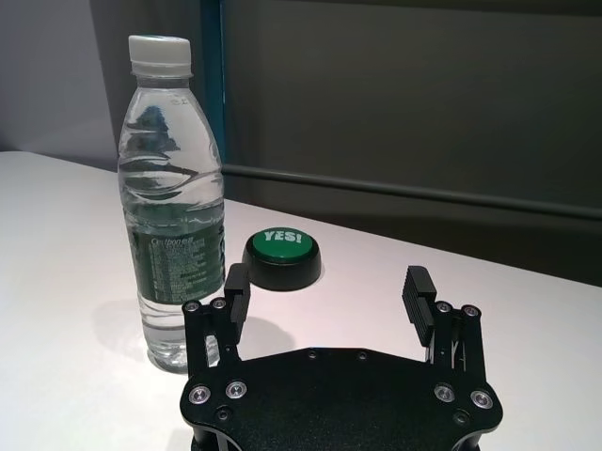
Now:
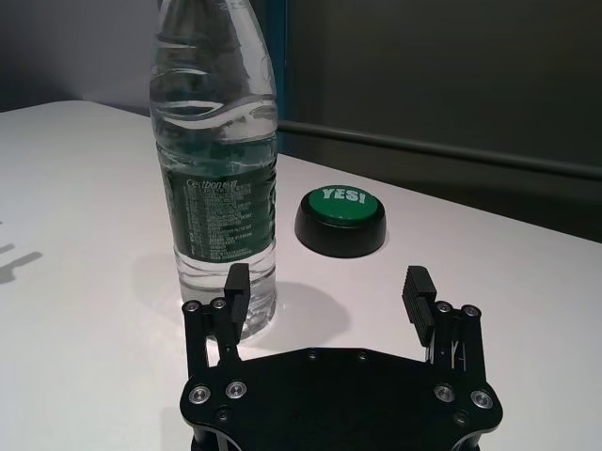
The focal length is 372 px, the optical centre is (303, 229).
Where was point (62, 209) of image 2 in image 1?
[12, 264]
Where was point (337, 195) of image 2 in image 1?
[277, 237]
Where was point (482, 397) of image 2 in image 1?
on the gripper
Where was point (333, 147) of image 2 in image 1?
[274, 186]
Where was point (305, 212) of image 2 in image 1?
[250, 254]
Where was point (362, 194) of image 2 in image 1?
[299, 235]
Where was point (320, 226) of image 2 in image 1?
[263, 265]
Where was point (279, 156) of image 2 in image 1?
[224, 201]
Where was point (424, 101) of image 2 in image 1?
[353, 144]
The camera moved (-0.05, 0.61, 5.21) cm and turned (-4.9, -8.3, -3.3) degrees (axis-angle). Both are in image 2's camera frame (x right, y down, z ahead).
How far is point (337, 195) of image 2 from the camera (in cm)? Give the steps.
Same point in image 1: (277, 237)
Lens distortion: small
Corrected for the turn = (277, 237) rotated by (4.9, 8.3, 3.3) degrees = (331, 205)
Shift in y = 205 − 195 = 10 px
Pixels from centre = 205 − 229 = -24 px
Depth = (focal length × move down − pixels from centre × move ahead) / shift = (372 × 0.61 − (-24) × 5.21) / 10 = (226.92 − (-125.04)) / 10 = 351.96 / 10 = 35.2 cm
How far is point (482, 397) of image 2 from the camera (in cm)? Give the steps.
Same point in image 1: it moves with the camera, so can't triangulate
Depth by eye ≈ 10.2 cm
